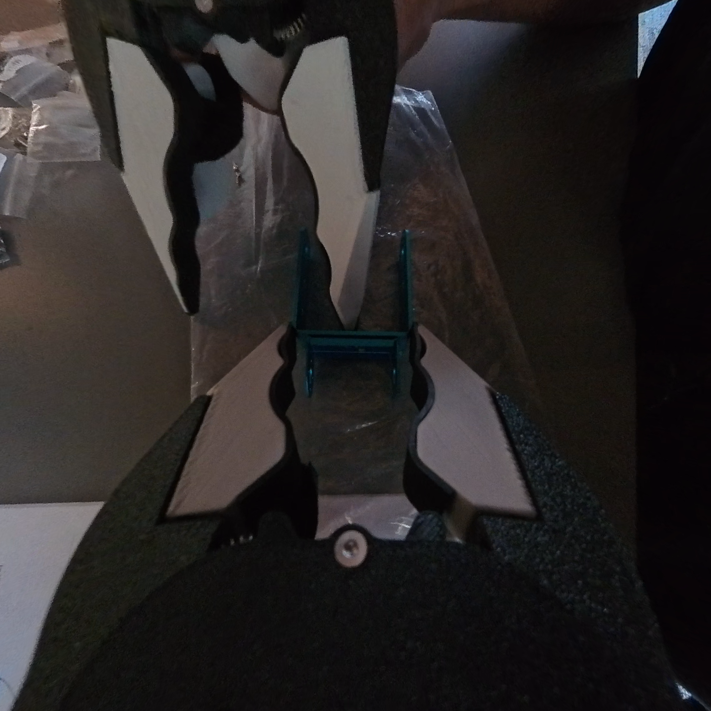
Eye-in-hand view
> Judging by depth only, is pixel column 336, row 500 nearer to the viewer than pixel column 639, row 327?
yes
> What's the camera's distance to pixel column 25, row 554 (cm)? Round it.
13cm
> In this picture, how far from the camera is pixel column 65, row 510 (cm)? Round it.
14cm
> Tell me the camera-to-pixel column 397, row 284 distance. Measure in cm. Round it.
17cm
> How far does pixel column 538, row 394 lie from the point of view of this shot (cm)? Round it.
15cm
